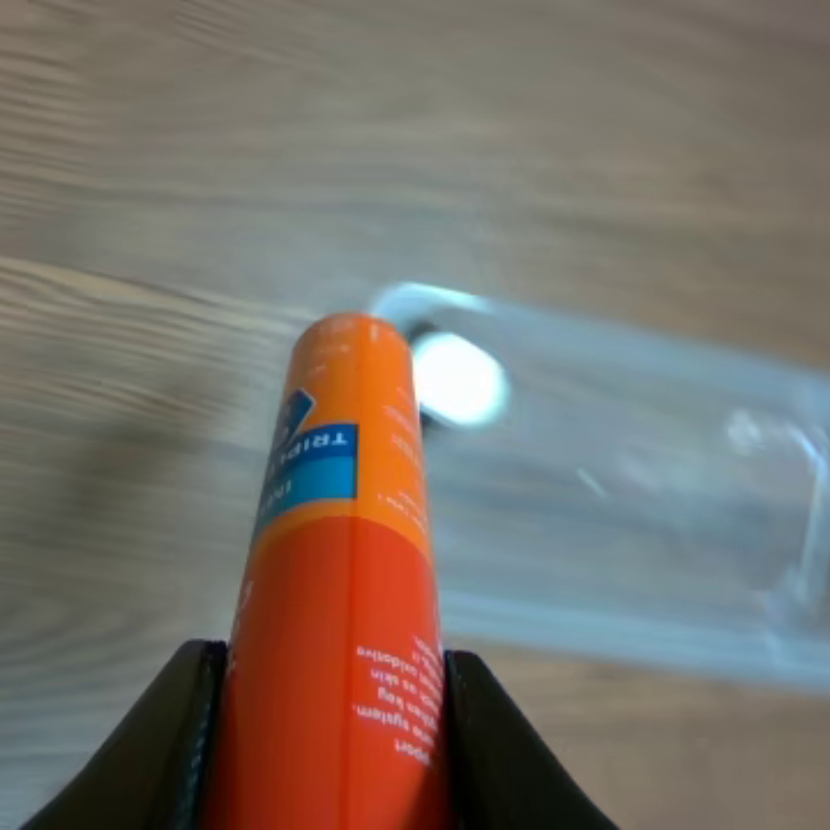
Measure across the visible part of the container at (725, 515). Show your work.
Physical size ≈ 18.2 cm
Edges: (658, 664), (721, 348)
Size in pixels = √((721 − 658)² + (664 − 348)²) = 322 px
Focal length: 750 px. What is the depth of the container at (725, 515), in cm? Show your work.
Distance = focal length × physical size ÷ size in pixels = 750 × 18.2 ÷ 322 = 42.4 cm
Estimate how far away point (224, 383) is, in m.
0.38
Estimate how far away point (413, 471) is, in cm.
11.8
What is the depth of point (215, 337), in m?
0.37
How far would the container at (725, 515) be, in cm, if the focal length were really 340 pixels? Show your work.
Distance = focal length × physical size ÷ size in pixels = 340 × 18.2 ÷ 322 = 19.2 cm
